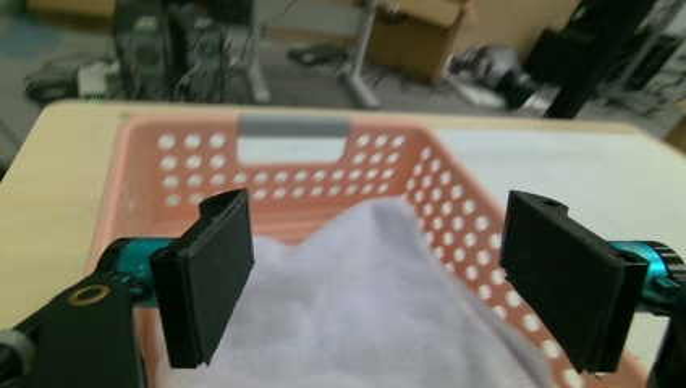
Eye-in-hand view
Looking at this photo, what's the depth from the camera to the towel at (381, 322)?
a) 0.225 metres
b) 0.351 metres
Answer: a) 0.225 metres
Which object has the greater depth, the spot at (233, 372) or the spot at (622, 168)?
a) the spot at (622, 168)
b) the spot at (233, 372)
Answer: a) the spot at (622, 168)
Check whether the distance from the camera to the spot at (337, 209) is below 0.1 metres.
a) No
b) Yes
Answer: a) No
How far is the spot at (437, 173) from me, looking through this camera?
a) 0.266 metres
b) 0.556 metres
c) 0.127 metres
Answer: a) 0.266 metres
